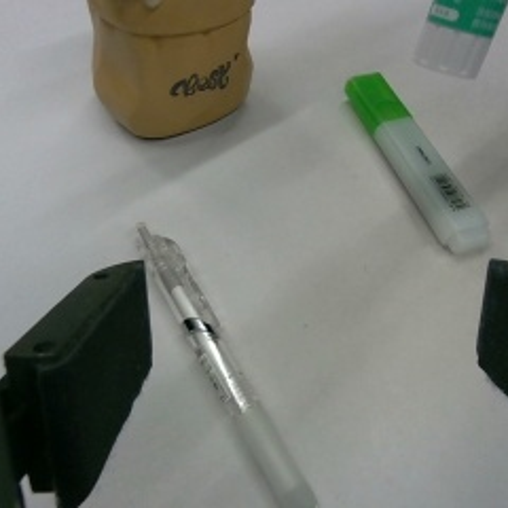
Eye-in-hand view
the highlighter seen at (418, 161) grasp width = 2.3 cm
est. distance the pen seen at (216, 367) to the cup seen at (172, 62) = 13.5 cm
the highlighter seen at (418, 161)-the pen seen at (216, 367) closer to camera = the pen
